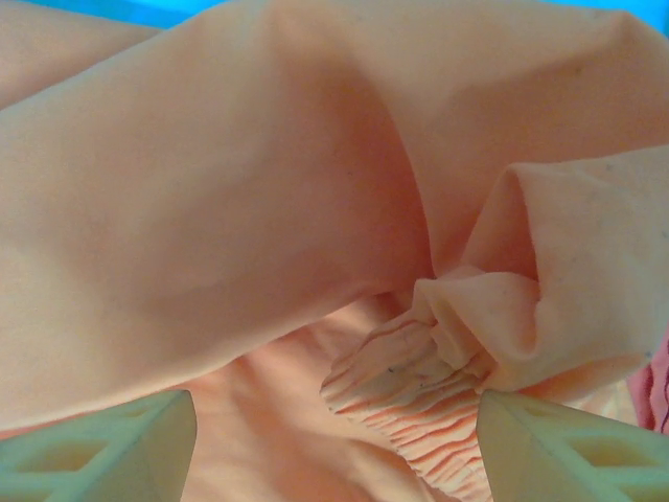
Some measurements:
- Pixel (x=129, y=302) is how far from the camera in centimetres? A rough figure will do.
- Approximately 13 cm
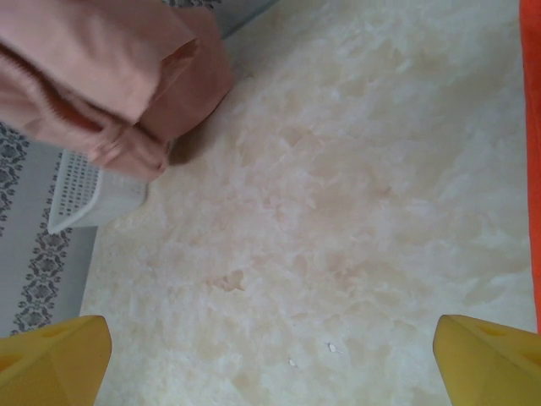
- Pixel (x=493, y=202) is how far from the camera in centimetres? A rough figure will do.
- Approximately 25 cm
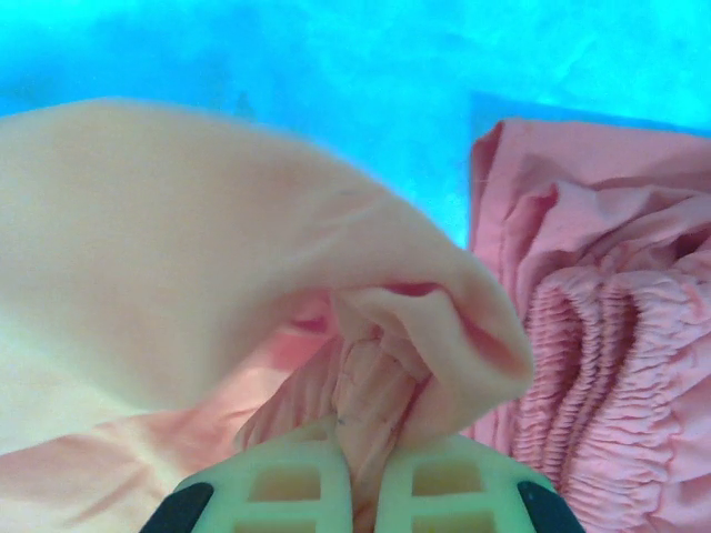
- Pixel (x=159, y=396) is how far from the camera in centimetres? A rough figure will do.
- Approximately 16 cm
